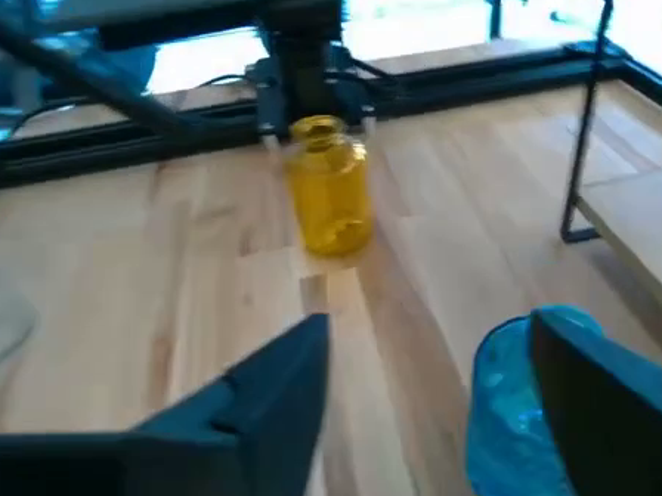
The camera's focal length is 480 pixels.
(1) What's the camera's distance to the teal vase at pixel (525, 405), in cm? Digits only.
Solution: 17.4
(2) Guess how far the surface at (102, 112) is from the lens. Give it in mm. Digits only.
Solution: 625
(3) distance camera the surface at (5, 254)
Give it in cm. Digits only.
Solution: 44.2
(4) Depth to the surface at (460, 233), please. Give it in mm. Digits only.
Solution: 376
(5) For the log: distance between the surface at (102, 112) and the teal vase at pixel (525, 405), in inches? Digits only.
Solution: 24.2
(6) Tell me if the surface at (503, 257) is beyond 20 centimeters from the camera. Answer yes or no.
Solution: Yes.
